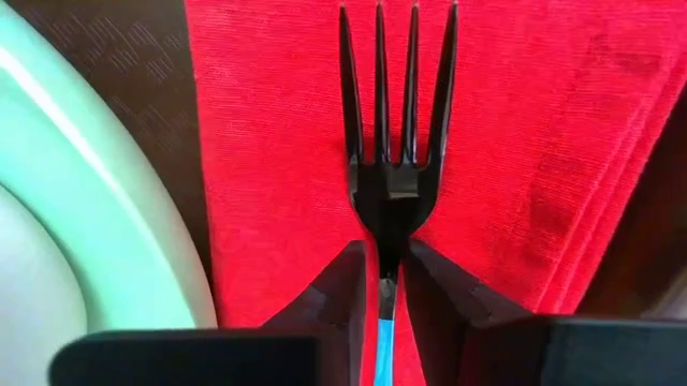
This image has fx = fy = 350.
the blue-handled fork at 393,206 depth estimate: 9.5 cm.
pixel 111,300 depth estimate: 14.3 cm.
pixel 94,313 depth estimate: 14.5 cm.
pixel 378,190 depth estimate: 9.4 cm.
pixel 575,210 depth estimate: 8.7 cm.
pixel 626,61 depth estimate: 7.3 cm.
camera range to pixel 571,16: 7.3 cm.
